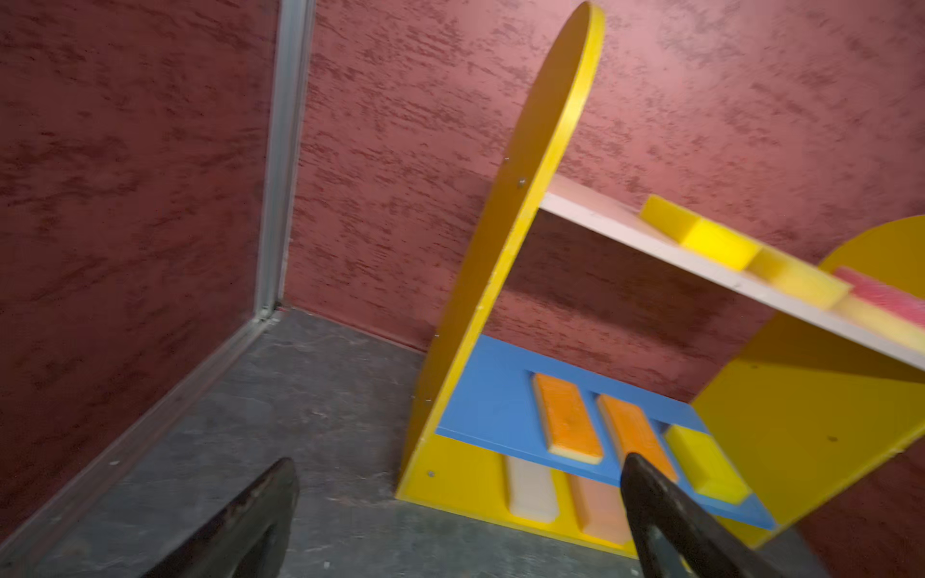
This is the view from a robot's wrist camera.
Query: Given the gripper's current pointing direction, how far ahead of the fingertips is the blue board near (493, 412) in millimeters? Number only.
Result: 245
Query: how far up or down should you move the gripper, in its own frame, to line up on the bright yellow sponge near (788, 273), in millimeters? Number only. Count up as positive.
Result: -35
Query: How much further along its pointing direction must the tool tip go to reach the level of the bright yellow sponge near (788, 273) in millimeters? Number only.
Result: 205
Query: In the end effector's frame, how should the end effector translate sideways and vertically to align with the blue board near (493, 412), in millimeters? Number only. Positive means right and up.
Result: (47, -235)
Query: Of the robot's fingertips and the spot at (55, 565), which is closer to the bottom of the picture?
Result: the spot at (55, 565)
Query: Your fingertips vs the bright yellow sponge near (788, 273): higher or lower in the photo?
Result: lower
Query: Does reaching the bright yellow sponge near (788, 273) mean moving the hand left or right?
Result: right
